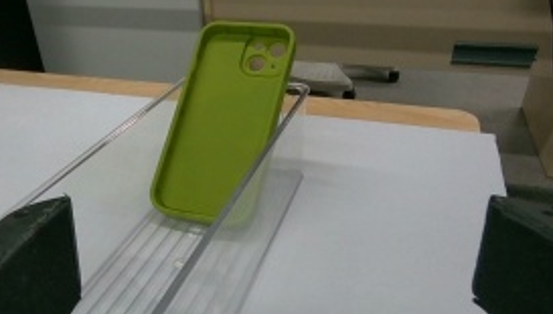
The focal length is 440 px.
Range to the spot at pixel (223,201)?
Answer: 29.5 centimetres, roughly.
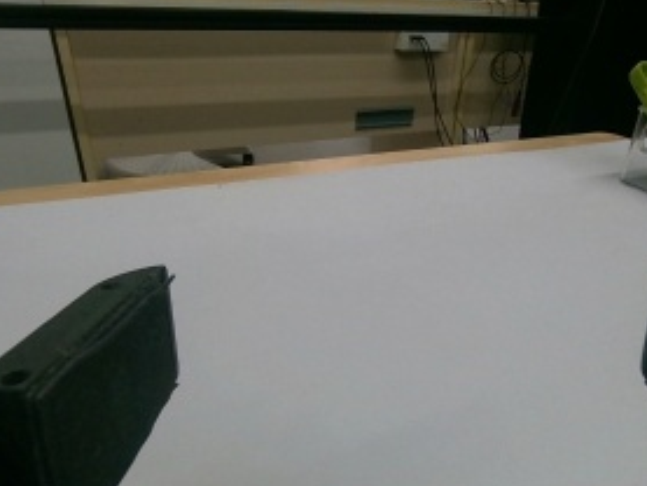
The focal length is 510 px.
Range to the spot at pixel (423,325)?
Answer: 27.2 centimetres, roughly.
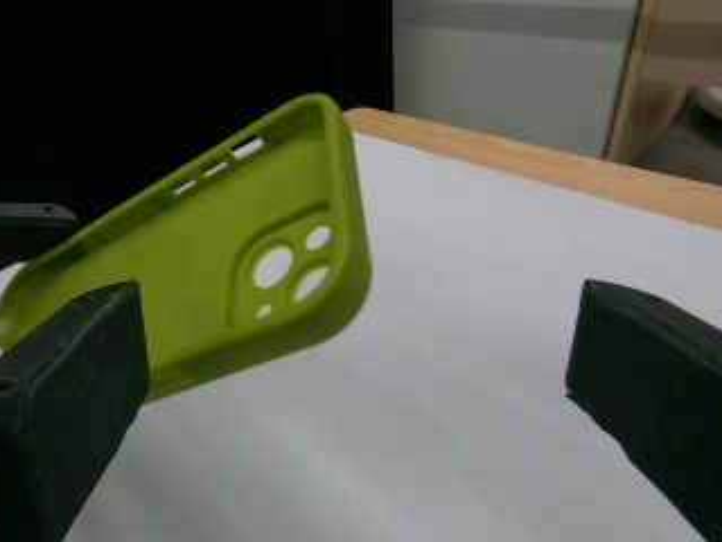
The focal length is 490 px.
Range to the spot at pixel (707,260)?
Answer: 33.0 centimetres, roughly.
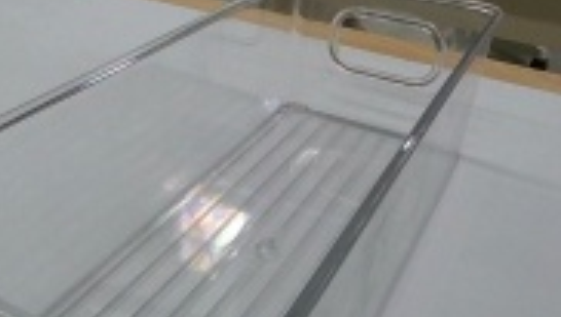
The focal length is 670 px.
Range to the spot at pixel (365,7)?
Answer: 32.0 centimetres, roughly.
